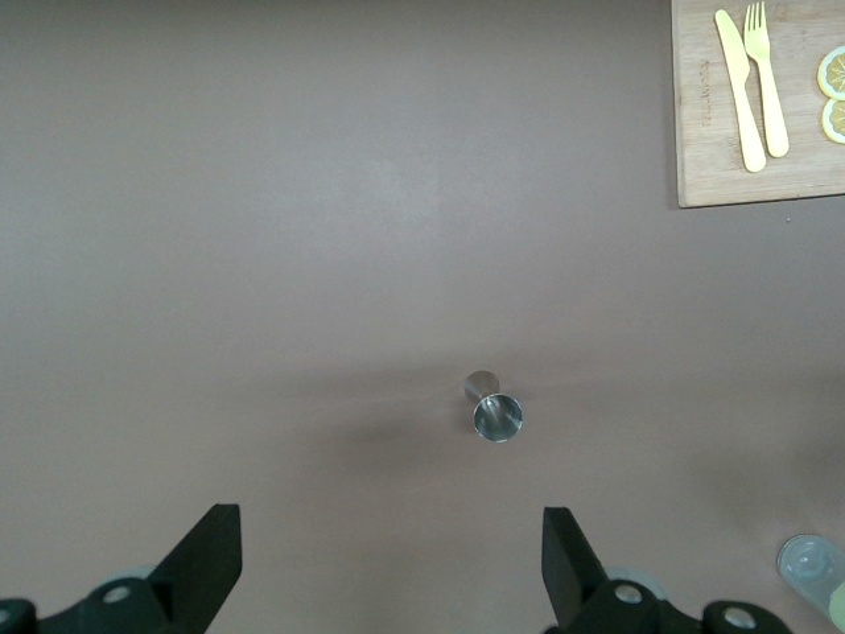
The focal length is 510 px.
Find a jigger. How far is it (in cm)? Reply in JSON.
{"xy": [497, 415], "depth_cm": 49.8}
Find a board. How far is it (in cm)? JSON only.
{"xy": [806, 29], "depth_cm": 53.8}
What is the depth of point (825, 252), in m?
0.588
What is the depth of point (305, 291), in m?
0.580
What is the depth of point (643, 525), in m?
0.625
